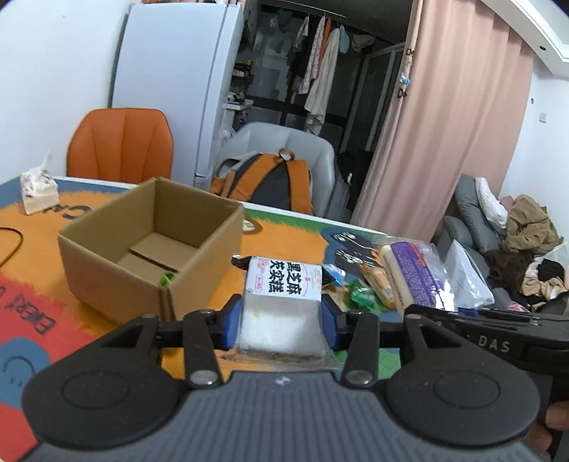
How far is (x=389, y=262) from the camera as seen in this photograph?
0.245 m

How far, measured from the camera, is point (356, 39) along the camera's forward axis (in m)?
2.188

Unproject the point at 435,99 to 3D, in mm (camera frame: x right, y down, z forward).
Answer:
(1063, -956, 1437)

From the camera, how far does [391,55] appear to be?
2.093m

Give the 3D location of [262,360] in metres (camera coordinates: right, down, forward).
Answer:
(-0.010, 0.062, 0.123)

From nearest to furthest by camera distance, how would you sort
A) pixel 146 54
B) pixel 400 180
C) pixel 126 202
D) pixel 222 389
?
pixel 222 389 < pixel 126 202 < pixel 146 54 < pixel 400 180

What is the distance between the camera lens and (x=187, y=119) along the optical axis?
1.055m

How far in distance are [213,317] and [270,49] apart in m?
3.614

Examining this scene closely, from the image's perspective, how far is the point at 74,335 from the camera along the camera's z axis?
0.707 ft

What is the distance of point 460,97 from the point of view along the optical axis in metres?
1.435

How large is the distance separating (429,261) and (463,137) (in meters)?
2.039

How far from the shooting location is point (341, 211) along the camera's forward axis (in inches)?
79.47

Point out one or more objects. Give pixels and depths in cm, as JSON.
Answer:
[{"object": "white snack pack", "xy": [283, 299], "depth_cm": 14.5}, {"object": "cardboard box", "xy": [142, 256], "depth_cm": 35.6}]

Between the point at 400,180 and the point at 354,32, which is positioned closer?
the point at 400,180

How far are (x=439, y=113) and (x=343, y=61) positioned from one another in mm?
1888

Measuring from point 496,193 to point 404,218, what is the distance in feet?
3.817

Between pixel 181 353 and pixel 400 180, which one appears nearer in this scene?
pixel 181 353

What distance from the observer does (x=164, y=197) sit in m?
0.390
